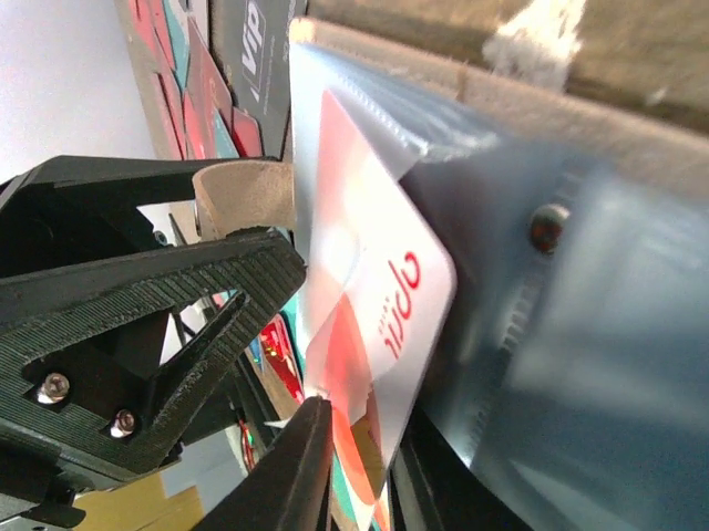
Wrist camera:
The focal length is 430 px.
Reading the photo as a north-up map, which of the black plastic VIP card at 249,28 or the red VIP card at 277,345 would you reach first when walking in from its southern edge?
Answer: The red VIP card.
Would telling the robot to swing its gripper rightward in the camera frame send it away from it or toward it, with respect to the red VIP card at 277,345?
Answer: Away from it.
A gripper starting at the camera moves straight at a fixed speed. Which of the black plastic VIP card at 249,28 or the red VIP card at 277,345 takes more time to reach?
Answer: The red VIP card.
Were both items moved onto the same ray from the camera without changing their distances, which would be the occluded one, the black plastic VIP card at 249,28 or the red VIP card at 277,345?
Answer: The red VIP card.
